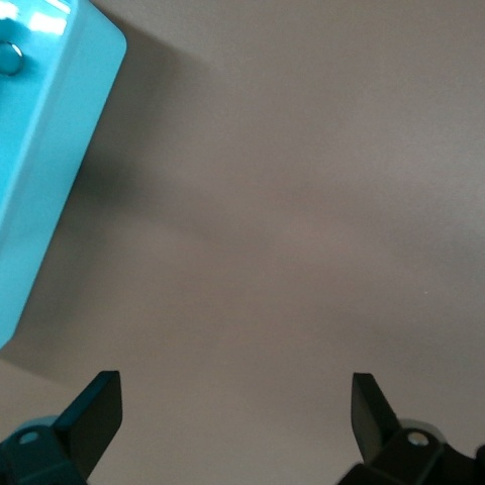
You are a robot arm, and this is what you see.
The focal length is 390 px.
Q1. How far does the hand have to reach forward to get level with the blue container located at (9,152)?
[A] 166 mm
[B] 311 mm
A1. [A]

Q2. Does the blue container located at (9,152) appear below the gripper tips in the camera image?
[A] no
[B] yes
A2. [A]

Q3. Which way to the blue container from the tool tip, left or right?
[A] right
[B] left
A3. [B]

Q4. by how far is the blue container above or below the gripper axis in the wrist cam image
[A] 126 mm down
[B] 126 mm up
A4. [B]

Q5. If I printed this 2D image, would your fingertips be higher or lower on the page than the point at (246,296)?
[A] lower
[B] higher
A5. [A]

